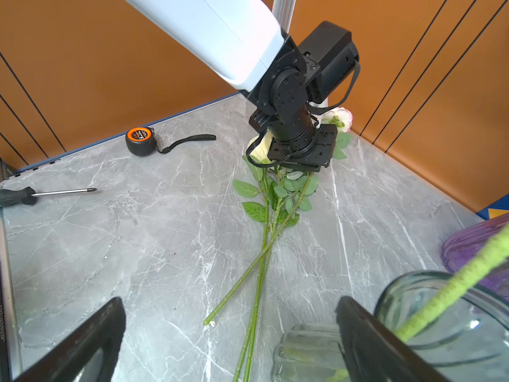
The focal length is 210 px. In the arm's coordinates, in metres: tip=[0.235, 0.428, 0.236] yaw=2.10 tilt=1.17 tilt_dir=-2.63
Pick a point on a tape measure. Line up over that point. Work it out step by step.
Tape measure: at (141, 142)
Where the gripper would land: (218, 352)
Gap right in the picture ≈ -0.163 m
Gap up in the picture ≈ 0.311 m
Picture right, in the arm's axes = (cos(yaw), sin(yaw)) = (cos(2.10), sin(2.10)) = (-0.505, 0.863)
Picture up, in the arm's axes = (-sin(yaw), cos(yaw)) = (-0.863, -0.505)
Move = gap right × picture right + gap up × picture up = -0.163 × (-0.505, 0.863) + 0.311 × (-0.863, -0.505) = (-0.186, -0.298) m
Target = tip + move = (0.235, 0.428) + (-0.186, -0.298) = (0.049, 0.130) m
Distance to move = √((-0.186)² + (-0.298)²) = 0.351 m
Lined up before the move (within 0.02 m)? 0.351 ≥ 0.02, so no
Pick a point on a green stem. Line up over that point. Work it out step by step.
Green stem: at (277, 232)
Where the gripper would land: (218, 352)
Gap right in the picture ≈ 0.092 m
Gap up in the picture ≈ 0.150 m
Picture right, in the arm's axes = (cos(yaw), sin(yaw)) = (cos(2.10), sin(2.10)) = (-0.505, 0.863)
Picture up, in the arm's axes = (-sin(yaw), cos(yaw)) = (-0.863, -0.505)
Move = gap right × picture right + gap up × picture up = 0.092 × (-0.505, 0.863) + 0.150 × (-0.863, -0.505) = (-0.176, 0.004) m
Target = tip + move = (0.235, 0.428) + (-0.176, 0.004) = (0.059, 0.432) m
Distance to move = √((-0.176)² + 0.004²) = 0.176 m
Lined up before the move (within 0.02 m)? 0.176 ≥ 0.02, so no
